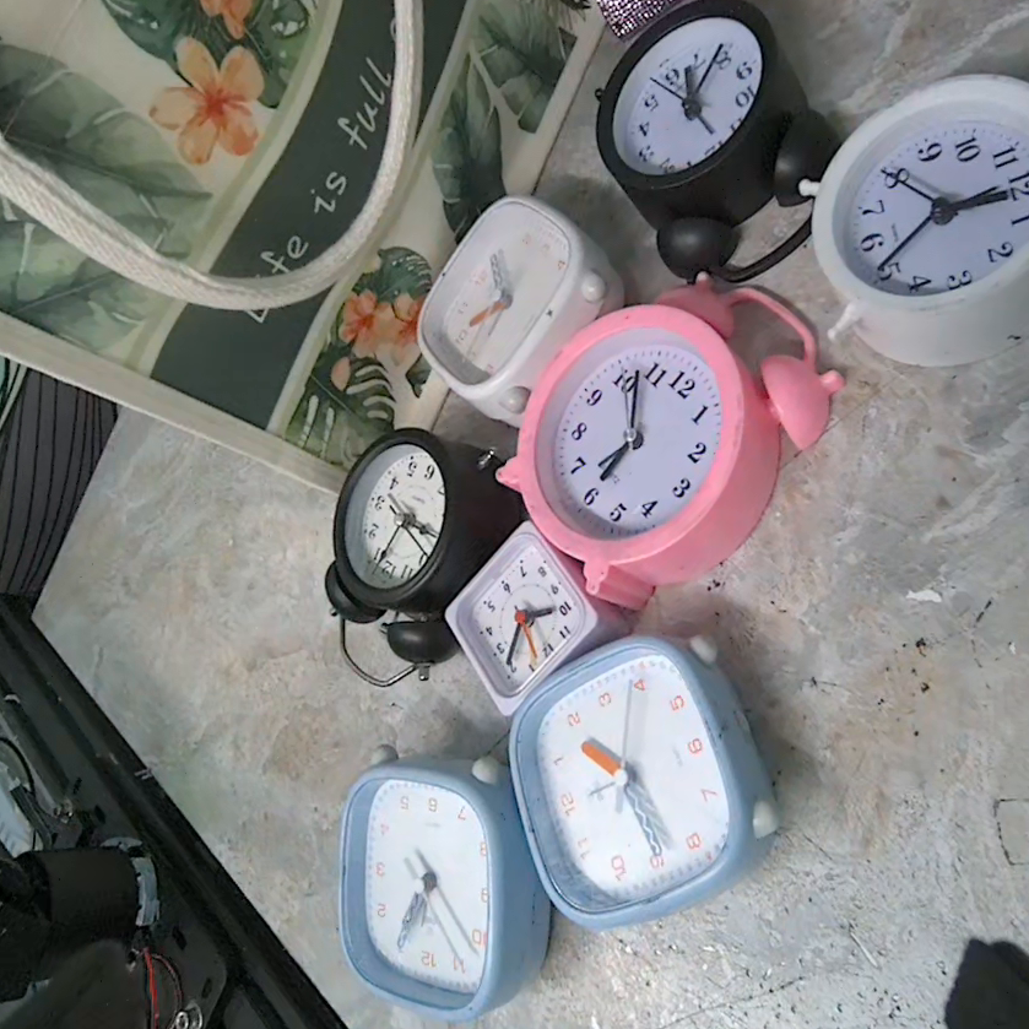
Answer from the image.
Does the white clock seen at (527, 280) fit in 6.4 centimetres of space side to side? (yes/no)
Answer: No.
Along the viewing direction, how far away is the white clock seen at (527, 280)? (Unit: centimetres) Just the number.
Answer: 39.3
